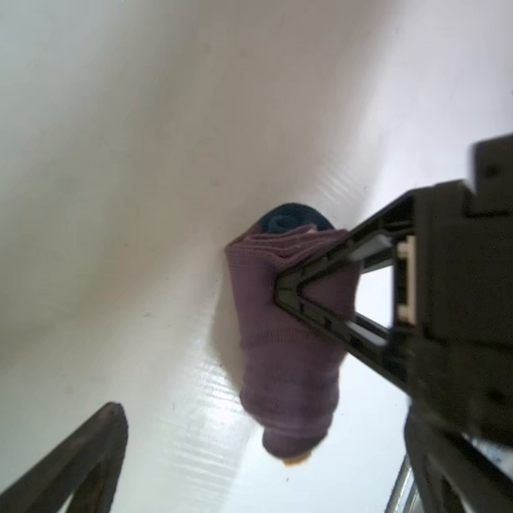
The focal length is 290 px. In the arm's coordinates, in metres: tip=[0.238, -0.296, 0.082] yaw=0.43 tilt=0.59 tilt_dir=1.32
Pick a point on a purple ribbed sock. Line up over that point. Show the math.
Purple ribbed sock: pixel (289, 396)
Spot straight below the gripper: (214, 352)
Offset right in the image ~ 0.023 m
Offset up in the image ~ -0.007 m
Image right, in the arm's axes = (cos(yaw), sin(yaw)) = (cos(0.43), sin(0.43)) = (0.909, 0.417)
Image up, in the arm's axes = (-sin(yaw), cos(yaw)) = (-0.417, 0.909)
Move = offset right * image right + offset up * image up = 0.023 * (0.909, 0.417) + (-0.007) * (-0.417, 0.909) = (0.024, 0.003) m
New position = tip + move = (0.238, -0.296) + (0.024, 0.003) = (0.262, -0.293) m
Length of the move = sqrt(0.024**2 + 0.003**2) = 0.024 m
Lined up before moving (within 0.02 m)? 0.024 >= 0.02, so no
